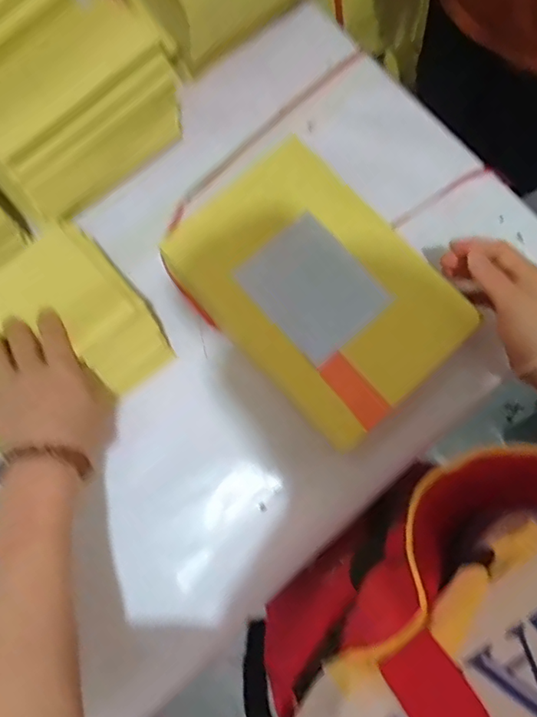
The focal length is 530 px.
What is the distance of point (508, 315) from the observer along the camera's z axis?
41.0 centimetres

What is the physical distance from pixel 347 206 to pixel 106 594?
1.276ft

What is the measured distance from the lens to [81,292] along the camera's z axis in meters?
0.470

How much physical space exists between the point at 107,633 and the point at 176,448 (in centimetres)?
16.1

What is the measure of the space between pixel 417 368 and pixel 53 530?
0.311 m

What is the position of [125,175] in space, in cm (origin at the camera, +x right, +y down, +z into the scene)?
(-13.5, -17.3, 50.0)

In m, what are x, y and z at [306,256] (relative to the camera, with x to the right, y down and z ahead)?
(0.032, -0.085, 0.443)

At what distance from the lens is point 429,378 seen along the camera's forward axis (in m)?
0.460

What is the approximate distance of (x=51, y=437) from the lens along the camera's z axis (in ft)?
1.114

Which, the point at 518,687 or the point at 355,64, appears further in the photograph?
the point at 355,64

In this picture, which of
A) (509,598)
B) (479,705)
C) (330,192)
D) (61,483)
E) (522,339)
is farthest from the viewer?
(330,192)

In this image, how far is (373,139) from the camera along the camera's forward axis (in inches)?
20.79

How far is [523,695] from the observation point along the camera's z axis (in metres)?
0.180

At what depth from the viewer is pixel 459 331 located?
44.5cm

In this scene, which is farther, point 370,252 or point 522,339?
point 370,252

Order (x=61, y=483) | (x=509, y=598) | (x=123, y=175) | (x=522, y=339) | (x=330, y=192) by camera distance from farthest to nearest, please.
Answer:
(x=123, y=175) → (x=330, y=192) → (x=522, y=339) → (x=61, y=483) → (x=509, y=598)

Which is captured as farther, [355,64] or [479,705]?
[355,64]

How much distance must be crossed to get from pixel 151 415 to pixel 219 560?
0.141 metres

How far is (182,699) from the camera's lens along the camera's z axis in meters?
1.271

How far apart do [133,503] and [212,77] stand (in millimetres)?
410

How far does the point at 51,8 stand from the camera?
1.489ft

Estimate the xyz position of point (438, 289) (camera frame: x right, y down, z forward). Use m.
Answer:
(0.143, -0.058, 0.444)
